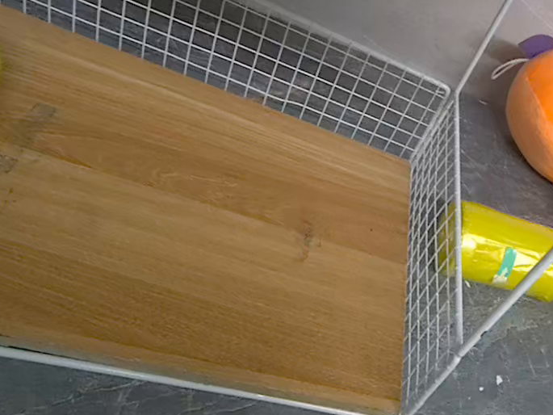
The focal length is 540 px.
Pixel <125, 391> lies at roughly 284mm from the camera.
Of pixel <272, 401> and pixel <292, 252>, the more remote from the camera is pixel <292, 252>.
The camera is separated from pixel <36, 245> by 308mm.
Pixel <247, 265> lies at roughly 325mm from the camera.
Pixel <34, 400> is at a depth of 276mm.
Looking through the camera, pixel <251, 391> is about 290mm away.
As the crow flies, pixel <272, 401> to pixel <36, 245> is 130mm.
